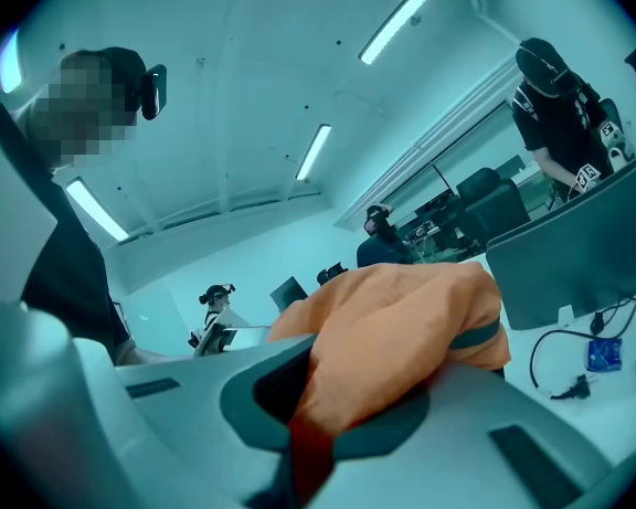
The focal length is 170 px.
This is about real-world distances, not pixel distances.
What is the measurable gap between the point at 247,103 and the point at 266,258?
2514 millimetres

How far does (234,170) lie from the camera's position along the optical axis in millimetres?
2587

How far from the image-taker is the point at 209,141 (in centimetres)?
185.2

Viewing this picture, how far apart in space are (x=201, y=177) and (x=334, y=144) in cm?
249.8

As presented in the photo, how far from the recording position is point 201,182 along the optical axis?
7.877 ft

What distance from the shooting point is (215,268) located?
2.736 meters

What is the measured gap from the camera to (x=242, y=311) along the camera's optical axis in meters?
2.602

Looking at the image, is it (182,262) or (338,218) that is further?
(338,218)

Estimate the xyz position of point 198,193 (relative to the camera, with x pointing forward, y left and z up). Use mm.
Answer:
(2555, 2149, 1063)

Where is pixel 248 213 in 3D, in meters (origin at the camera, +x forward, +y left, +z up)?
(3.398, 1.480, 0.863)

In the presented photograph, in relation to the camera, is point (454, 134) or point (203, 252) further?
point (203, 252)

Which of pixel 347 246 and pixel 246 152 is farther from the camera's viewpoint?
pixel 347 246

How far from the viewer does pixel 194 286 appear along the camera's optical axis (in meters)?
2.491

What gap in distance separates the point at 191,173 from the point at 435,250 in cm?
420.6

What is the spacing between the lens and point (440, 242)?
7.805 ft

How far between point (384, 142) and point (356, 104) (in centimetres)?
85.6

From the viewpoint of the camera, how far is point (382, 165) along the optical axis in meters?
2.796

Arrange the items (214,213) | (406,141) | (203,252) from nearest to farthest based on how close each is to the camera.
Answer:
(406,141) < (203,252) < (214,213)

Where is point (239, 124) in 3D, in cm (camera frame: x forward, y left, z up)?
(187.3, 113.2, 180.7)

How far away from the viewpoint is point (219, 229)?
304.6 centimetres

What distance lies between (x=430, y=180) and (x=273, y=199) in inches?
134.30

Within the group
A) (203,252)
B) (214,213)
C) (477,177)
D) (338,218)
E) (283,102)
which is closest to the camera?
(477,177)

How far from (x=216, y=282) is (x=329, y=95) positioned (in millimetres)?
3499
